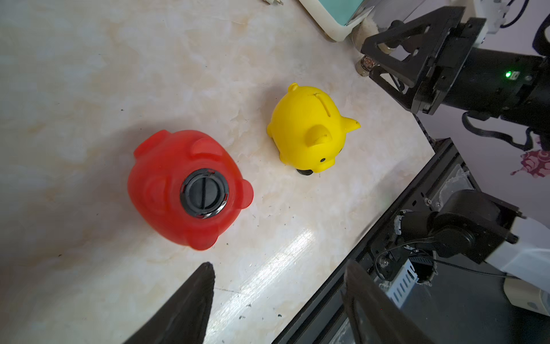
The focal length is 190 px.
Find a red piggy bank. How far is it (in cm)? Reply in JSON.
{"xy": [184, 191], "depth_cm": 17.4}
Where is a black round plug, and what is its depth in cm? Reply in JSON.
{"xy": [204, 193], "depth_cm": 18.5}
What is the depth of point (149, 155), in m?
0.171
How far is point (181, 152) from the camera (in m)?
0.174
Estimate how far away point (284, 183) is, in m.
0.318
